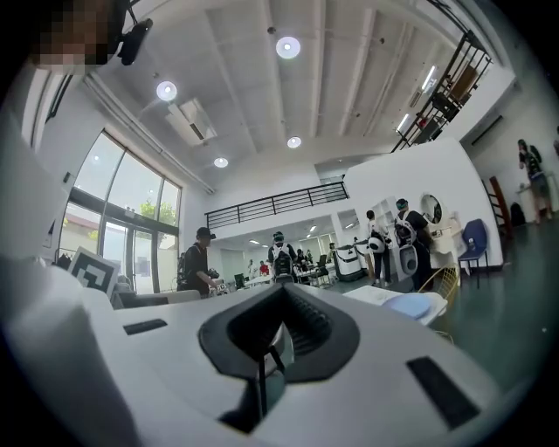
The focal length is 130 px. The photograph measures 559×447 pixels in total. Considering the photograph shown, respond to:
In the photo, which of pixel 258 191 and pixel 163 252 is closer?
pixel 163 252

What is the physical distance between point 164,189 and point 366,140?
9.066m

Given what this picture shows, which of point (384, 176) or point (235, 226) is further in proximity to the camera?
point (235, 226)

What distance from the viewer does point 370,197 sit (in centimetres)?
346.3

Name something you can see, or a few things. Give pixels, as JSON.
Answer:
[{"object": "blue plate", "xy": [411, 305]}]

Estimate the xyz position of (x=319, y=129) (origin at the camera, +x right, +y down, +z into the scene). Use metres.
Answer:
(1.618, -4.175, 5.254)

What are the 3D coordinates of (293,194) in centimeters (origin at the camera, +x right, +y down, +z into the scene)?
(40.0, -105.3, 521.1)

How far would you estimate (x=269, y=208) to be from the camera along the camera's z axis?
5.162 metres

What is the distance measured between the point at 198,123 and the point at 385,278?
5997 mm

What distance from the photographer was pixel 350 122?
484.6 cm

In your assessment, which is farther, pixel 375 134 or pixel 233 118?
pixel 375 134

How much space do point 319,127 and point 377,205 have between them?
445.6 cm

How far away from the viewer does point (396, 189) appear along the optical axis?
7.864 ft

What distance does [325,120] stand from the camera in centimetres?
478.4

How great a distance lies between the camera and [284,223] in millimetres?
4841

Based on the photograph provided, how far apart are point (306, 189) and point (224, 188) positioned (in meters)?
3.666

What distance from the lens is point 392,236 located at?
8.631 ft

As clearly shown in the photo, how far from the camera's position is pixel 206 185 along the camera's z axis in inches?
200.56
